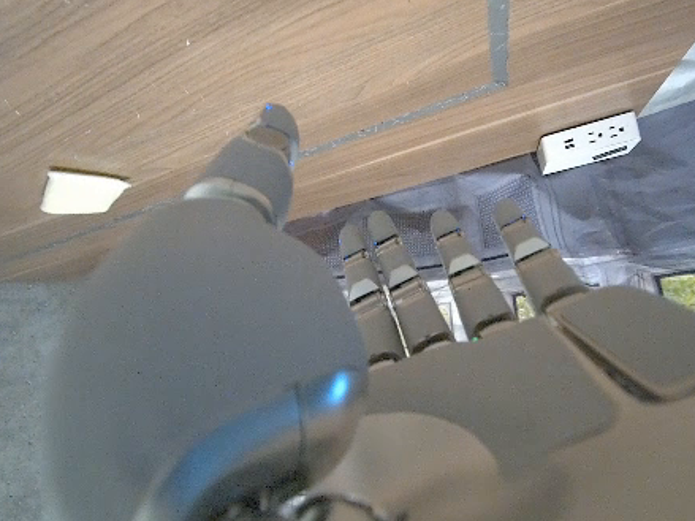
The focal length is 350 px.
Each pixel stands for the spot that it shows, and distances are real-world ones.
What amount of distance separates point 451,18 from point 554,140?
35.2 centimetres

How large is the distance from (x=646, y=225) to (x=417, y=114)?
0.42 m

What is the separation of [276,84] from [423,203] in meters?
0.43

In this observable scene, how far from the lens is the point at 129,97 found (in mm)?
363

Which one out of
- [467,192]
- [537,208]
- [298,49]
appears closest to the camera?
[298,49]

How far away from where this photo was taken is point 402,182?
27.52 inches

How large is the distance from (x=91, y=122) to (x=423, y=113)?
14.42 inches

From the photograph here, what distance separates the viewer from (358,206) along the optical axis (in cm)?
76.8

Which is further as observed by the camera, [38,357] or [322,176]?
[38,357]

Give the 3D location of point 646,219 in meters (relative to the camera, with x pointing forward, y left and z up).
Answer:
(0.523, -0.490, 0.062)

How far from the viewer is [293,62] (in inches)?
13.31

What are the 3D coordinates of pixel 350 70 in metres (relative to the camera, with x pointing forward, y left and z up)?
(0.357, -0.005, 0.175)

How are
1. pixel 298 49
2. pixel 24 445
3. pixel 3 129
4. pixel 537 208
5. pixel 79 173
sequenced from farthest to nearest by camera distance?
pixel 24 445 → pixel 537 208 → pixel 79 173 → pixel 3 129 → pixel 298 49

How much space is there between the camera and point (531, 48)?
348 mm

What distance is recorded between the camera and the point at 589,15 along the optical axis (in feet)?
1.02

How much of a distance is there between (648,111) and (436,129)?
14.61 inches

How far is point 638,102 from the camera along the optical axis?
48.5 cm

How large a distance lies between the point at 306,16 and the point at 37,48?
0.667ft

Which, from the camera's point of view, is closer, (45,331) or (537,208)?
(537,208)

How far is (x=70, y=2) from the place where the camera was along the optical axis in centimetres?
26.3

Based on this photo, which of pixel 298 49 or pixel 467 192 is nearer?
pixel 298 49

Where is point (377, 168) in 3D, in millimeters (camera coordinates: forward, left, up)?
(610, -55, 146)

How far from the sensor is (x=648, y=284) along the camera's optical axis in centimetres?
50.0
